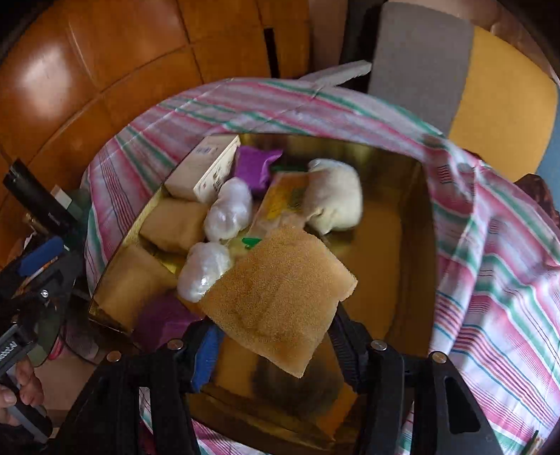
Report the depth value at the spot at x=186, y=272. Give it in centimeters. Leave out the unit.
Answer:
16.4
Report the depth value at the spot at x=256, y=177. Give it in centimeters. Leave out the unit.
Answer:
23.9
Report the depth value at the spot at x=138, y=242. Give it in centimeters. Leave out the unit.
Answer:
20.0
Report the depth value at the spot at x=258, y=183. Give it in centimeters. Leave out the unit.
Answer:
24.1
